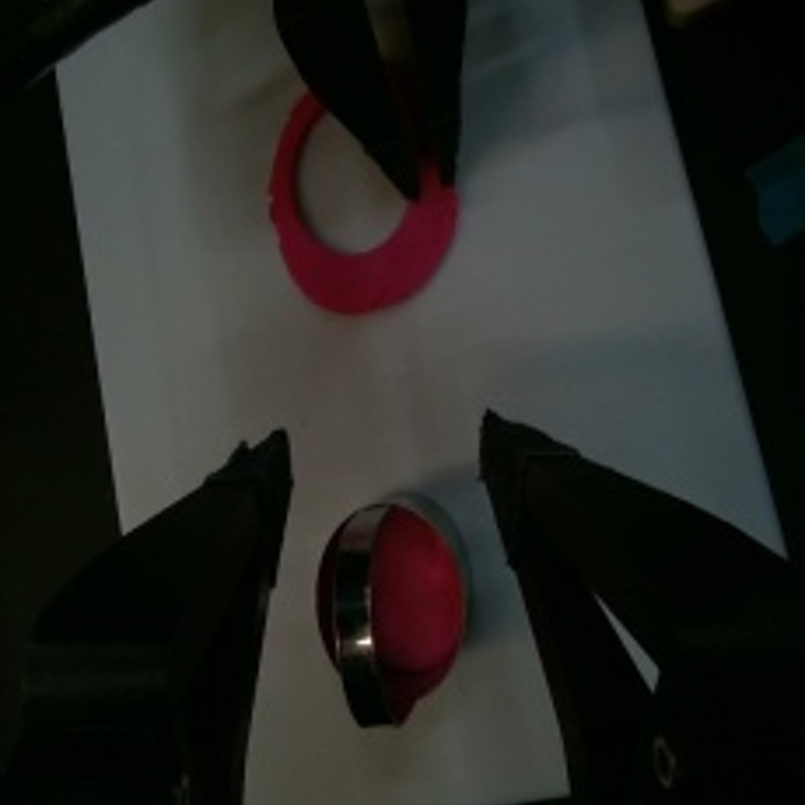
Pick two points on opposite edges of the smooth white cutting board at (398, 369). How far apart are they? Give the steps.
Physical size ~ 25.2 cm
Edge pixels: (114, 444), (713, 287)
Size in the image = sqrt((713 - 114)**2 + (444 - 287)**2) = 619 px
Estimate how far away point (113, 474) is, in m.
0.26
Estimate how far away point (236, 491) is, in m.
0.11
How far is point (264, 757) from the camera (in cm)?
22.8
